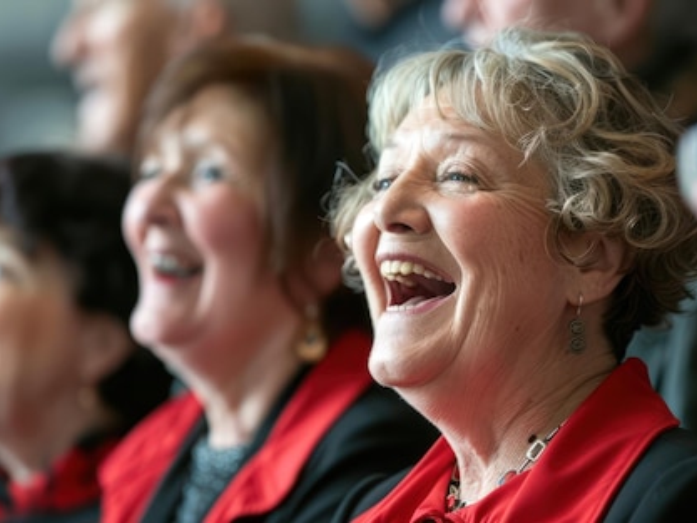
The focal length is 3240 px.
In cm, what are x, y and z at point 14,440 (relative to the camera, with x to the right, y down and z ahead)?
(-64, 34, 616)

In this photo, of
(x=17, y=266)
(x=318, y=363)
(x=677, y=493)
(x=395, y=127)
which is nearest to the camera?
(x=677, y=493)

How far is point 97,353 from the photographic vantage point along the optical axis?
20.2ft

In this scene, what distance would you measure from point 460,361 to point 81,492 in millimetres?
2291

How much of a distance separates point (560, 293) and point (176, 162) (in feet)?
5.12

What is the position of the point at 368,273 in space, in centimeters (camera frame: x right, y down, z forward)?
(3, 1, 406)

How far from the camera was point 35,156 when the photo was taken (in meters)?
6.22

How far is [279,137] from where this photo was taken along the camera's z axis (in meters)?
5.21

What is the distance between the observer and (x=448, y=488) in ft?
13.1

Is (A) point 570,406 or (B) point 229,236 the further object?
(B) point 229,236

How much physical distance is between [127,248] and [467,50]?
6.80ft

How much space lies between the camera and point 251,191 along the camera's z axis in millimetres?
5209

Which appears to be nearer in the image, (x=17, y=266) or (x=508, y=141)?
(x=508, y=141)

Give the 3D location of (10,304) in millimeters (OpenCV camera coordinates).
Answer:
(-627, 81, 6000)

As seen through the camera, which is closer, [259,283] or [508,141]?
[508,141]

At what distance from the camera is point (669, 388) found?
4.96m

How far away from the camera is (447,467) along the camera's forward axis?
4.07 metres

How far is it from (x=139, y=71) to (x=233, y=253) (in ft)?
9.12

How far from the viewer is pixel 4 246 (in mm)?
6089

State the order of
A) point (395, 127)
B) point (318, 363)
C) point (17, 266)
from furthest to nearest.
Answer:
point (17, 266), point (318, 363), point (395, 127)

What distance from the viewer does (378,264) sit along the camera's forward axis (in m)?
4.03

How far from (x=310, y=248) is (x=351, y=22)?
435 centimetres

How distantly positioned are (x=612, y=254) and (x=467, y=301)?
0.19 m
